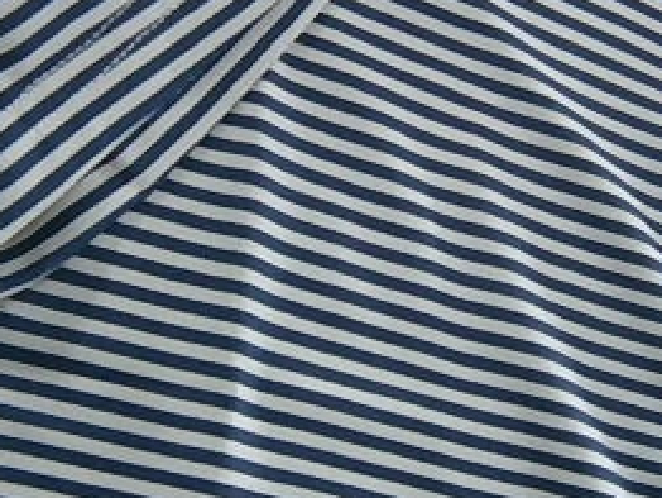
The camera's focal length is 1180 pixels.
Q1. How far is pixel x=271, y=398 from me, looking through this camera?
A1. 10.3 in.

Q2. In this picture, how far from the camera is pixel x=382, y=281?
A2. 10.7 in.

Q3. Out of pixel x=602, y=428 and pixel x=13, y=218, which is closer in?
A3. Pixel x=13, y=218.

